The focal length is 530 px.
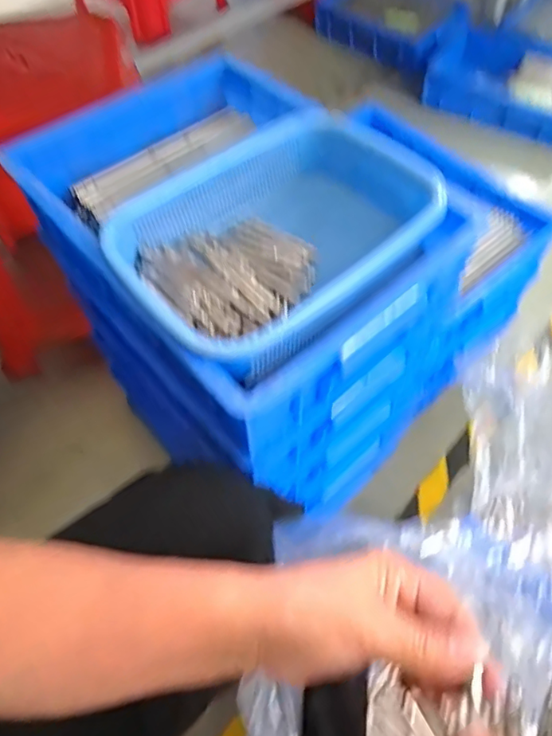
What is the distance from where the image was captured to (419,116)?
4.427 feet

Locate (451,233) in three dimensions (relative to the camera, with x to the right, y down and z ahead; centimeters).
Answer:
(15.8, -12.2, 46.6)

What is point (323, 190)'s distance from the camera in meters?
0.579

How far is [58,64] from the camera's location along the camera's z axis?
78.5cm

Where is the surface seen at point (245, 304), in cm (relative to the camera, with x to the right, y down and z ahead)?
(-2.7, -5.8, 47.4)

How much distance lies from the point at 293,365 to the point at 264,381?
26 mm

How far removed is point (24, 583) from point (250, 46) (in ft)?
5.351

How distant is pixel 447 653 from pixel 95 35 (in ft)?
2.937

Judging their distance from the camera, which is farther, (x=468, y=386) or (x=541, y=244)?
(x=468, y=386)

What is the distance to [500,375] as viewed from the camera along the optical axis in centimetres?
83.7

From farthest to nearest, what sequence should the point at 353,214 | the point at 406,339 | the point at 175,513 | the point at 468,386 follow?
1. the point at 468,386
2. the point at 353,214
3. the point at 406,339
4. the point at 175,513

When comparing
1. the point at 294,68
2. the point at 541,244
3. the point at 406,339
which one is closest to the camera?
the point at 406,339

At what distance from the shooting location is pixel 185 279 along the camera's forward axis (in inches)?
18.64

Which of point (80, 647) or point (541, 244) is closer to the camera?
point (80, 647)

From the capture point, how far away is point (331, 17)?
1536mm

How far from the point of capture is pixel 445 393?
3.090 ft

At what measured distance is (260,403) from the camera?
0.399 metres

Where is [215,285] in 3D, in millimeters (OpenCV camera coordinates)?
(-54, -75, 476)

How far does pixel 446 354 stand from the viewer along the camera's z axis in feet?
2.503

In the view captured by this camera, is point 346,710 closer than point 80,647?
No

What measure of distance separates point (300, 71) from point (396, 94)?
31.7 centimetres

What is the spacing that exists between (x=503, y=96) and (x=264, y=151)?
1.127 metres

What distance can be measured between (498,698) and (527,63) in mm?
1530
